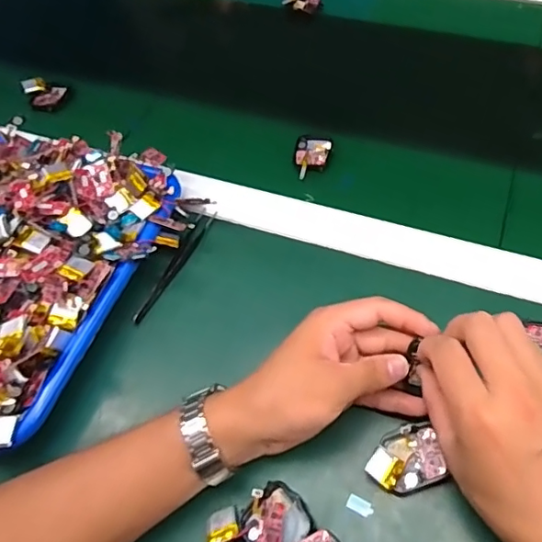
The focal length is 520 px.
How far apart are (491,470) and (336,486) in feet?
0.419

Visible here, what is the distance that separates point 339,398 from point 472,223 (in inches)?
8.97

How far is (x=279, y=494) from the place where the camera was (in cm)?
37.4

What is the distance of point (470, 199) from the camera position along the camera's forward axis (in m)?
0.464

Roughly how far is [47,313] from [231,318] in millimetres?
136

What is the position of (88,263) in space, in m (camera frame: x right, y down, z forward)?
(-0.138, -0.011, 0.441)

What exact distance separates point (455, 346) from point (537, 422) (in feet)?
0.186

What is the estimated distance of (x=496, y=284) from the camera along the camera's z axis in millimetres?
405

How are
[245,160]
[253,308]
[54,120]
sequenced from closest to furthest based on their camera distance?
1. [253,308]
2. [54,120]
3. [245,160]

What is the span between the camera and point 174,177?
1.607 ft

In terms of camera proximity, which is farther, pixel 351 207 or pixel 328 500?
pixel 351 207

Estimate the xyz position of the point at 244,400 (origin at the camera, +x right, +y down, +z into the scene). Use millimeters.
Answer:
(-13, 77, 348)

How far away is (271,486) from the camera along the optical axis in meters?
0.378

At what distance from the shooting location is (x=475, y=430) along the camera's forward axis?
26.8 centimetres

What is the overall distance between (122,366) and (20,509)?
121 millimetres

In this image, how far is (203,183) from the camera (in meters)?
0.515

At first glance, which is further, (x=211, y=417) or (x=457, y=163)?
(x=457, y=163)

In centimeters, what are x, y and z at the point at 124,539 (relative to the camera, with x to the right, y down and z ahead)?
(-8.0, 15.2, 35.7)

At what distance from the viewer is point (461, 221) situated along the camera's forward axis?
468 millimetres

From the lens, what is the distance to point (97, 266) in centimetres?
44.3

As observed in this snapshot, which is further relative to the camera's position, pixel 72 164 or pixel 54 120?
pixel 54 120

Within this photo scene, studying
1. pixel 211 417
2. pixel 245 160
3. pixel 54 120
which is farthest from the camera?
pixel 245 160

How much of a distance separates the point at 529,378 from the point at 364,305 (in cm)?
11.7
